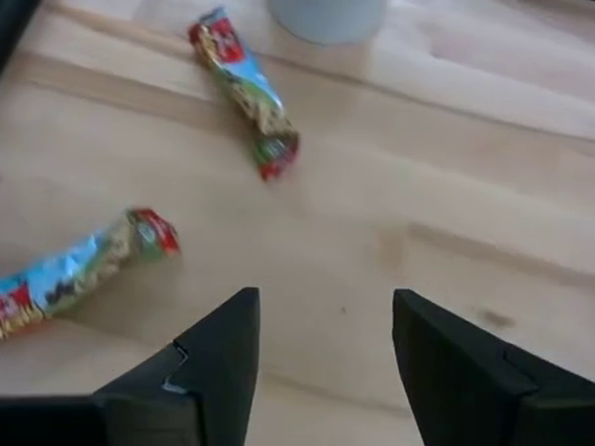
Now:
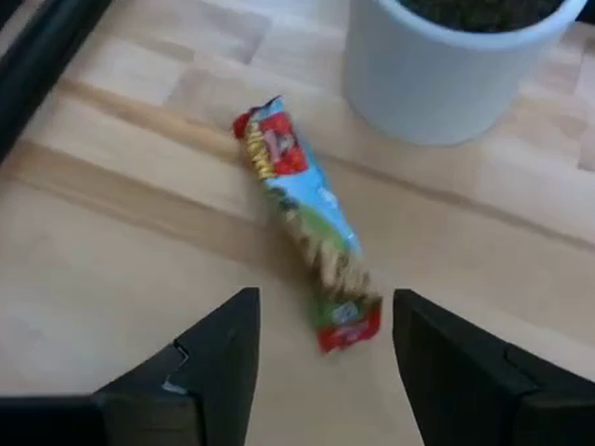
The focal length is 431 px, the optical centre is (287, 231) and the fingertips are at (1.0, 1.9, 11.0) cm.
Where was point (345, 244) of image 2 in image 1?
[273, 105]
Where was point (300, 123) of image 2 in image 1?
[237, 28]
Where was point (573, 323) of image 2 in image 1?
[428, 156]
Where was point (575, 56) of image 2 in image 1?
out of view
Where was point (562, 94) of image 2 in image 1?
[418, 5]
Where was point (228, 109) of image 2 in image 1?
[182, 21]
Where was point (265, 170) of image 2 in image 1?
[215, 59]
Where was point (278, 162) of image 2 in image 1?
[224, 54]
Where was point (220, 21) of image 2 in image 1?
out of view
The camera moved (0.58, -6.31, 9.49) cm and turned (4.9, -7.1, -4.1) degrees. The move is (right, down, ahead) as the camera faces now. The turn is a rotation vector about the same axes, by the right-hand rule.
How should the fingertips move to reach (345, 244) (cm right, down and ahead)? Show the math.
Same point in image 1: (273, 105)
Lens distortion: small
Corrected for the turn = (273, 105) rotated by (-4.9, 7.1, 4.1) degrees = (334, 145)
Disparity in y = 145 - 244 = -99 px
Pixels from centre = 145 - 231 = -86 px
Depth = (focal length * move down - pixels from centre * move ahead) / disparity = (431 * (-6.31) - (-86) * 9.49) / (-99) = (-2719.61 - (-816.14)) / (-99) = -1903.47 / (-99) = 19.2 cm
Right of the camera = (x - centre x) * depth / focal length = (345 - 287) * 19.2 / 431 = 2.6 cm
Down from the camera = (y - centre y) * depth / focal length = (244 - 231) * 19.2 / 431 = 0.6 cm
From the fingertips = (right, down, depth) - fingertips = (2.6, 0.6, 19.2) - (1.0, 1.9, 11.0) = (1.6, -1.3, 8.2) cm
Between the fingers? no
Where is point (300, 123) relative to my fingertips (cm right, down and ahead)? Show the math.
Same point in image 1: (237, 28)
Lens distortion: small
Corrected for the turn = (237, 28) rotated by (-4.9, 7.1, 4.1) degrees = (304, 71)
Disparity in y = 71 - 123 = -52 px
Pixels from centre = 71 - 231 = -160 px
Depth = (focal length * move down - pixels from centre * move ahead) / disparity = (431 * (-6.31) - (-160) * 9.49) / (-52) = (-2719.61 - (-1518.4)) / (-52) = -1201.21 / (-52) = 23.1 cm
Right of the camera = (x - centre x) * depth / focal length = (300 - 287) * 23.1 / 431 = 0.7 cm
Down from the camera = (y - centre y) * depth / focal length = (123 - 231) * 23.1 / 431 = -5.8 cm
From the fingertips = (right, down, depth) - fingertips = (0.7, -5.8, 23.1) - (1.0, 1.9, 11.0) = (-0.3, -7.7, 12.1) cm
Between the fingers? no
